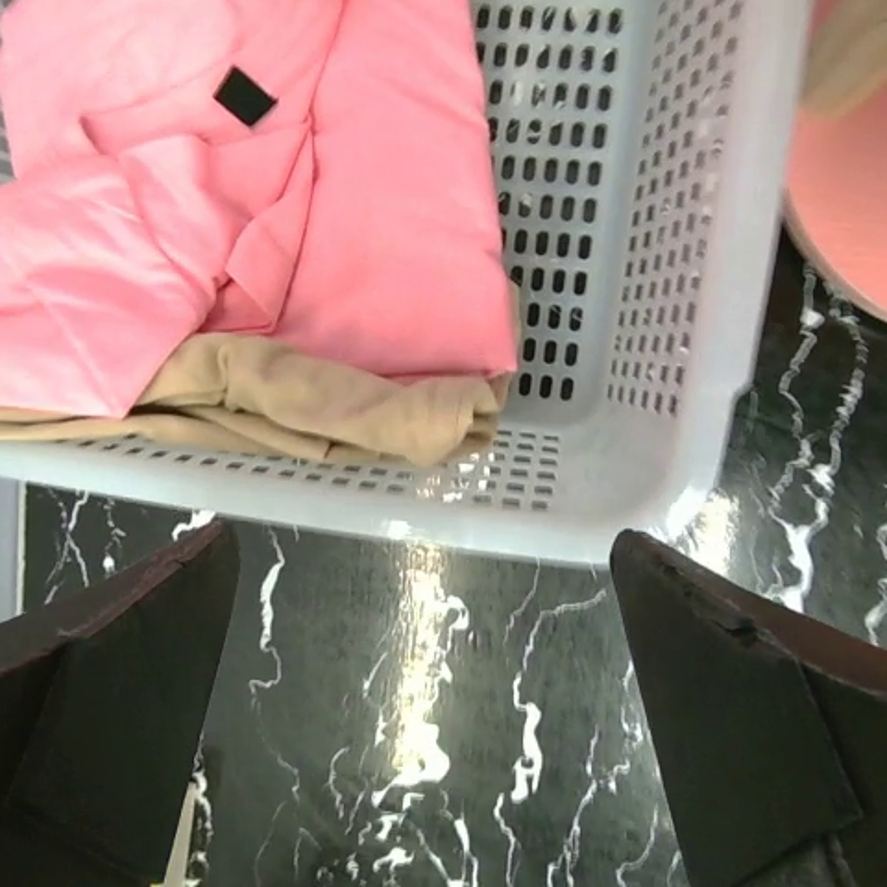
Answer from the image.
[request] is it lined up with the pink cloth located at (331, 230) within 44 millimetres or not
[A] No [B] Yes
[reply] A
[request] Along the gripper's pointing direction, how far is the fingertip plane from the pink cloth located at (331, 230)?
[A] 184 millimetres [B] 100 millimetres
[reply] A
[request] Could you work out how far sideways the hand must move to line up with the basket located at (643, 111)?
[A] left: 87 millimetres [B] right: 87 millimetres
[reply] B
